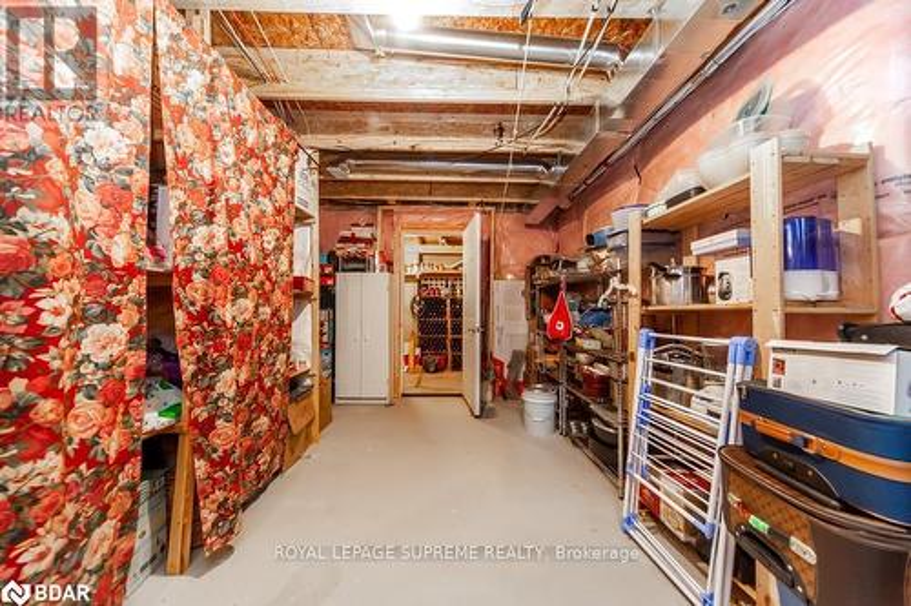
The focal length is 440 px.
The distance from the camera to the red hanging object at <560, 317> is 324.7 centimetres.
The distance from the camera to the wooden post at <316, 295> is 315.2 centimetres.
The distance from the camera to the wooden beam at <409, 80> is 250.6 centimetres.
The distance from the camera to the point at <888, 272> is 152.7 centimetres.
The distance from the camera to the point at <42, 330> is 127.9 centimetres.
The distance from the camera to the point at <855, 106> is 160.0 centimetres.
